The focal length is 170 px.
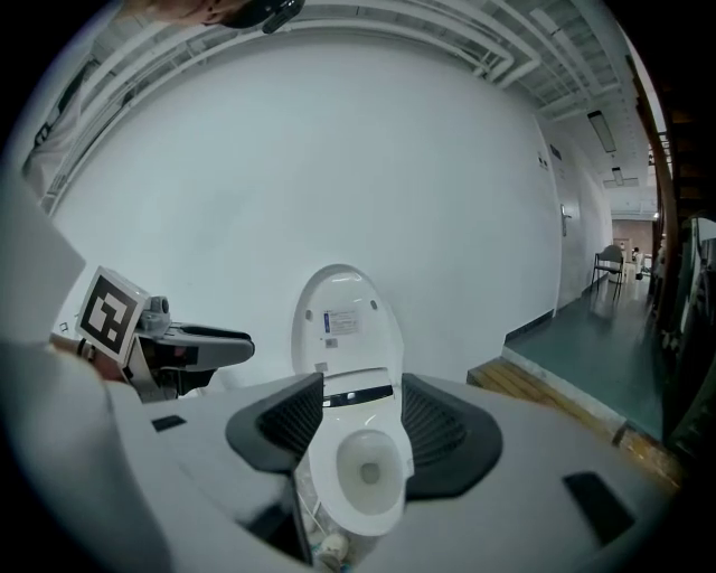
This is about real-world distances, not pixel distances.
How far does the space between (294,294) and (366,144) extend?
2.456 ft

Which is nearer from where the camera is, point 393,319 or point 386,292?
point 393,319

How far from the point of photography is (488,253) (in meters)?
0.826

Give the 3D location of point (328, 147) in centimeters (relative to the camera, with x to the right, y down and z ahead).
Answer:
(-13.9, -62.5, 60.5)

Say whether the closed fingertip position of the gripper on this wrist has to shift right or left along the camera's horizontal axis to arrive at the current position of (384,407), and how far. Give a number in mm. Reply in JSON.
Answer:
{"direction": "right", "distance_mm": 100}

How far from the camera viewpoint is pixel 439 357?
0.899 meters

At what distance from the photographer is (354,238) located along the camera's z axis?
0.697m

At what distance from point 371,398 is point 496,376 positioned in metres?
0.902

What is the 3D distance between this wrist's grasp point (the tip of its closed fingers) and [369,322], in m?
0.577

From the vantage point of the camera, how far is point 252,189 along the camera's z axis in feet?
1.934

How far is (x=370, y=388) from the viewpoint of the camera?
61.3 centimetres

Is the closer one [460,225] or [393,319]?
[393,319]

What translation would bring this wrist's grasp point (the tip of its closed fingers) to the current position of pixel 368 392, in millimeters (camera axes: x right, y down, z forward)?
(40, 351, 497)

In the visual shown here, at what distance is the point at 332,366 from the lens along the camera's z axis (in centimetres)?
65.4

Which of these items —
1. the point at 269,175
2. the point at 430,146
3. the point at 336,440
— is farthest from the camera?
the point at 430,146

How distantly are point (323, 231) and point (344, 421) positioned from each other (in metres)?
0.755

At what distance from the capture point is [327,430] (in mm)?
504

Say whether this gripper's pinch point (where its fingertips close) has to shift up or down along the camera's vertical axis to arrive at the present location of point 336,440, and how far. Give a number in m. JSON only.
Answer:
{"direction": "down", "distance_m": 0.479}

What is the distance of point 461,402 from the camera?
61 millimetres

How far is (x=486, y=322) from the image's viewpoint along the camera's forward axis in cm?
91.6

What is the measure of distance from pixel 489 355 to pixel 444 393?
1.334 meters

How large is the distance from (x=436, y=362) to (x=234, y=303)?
1.110 m

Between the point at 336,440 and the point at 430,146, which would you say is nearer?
the point at 336,440

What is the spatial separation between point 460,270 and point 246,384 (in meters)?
1.294

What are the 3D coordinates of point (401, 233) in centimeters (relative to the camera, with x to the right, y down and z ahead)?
(18.4, -25.2, 72.5)

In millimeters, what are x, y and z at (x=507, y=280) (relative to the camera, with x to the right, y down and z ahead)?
(954, -59, 890)

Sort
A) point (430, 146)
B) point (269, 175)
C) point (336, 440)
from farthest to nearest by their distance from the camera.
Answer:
1. point (430, 146)
2. point (269, 175)
3. point (336, 440)
